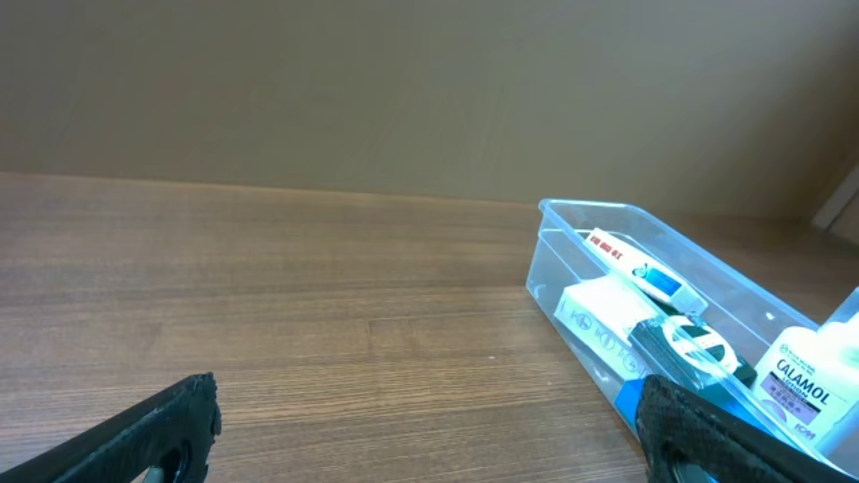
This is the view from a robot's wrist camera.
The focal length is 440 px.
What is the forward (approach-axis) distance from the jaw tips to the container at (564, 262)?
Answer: 11 inches
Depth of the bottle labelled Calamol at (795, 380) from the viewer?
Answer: 12 inches
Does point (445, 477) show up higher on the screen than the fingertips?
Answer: no
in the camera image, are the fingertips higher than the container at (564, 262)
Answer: no
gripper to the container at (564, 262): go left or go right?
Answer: right
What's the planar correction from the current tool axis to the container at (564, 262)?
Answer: right 5 inches, down 5 inches
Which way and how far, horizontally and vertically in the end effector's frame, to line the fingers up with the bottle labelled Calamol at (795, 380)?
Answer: right 10 inches, down 6 inches
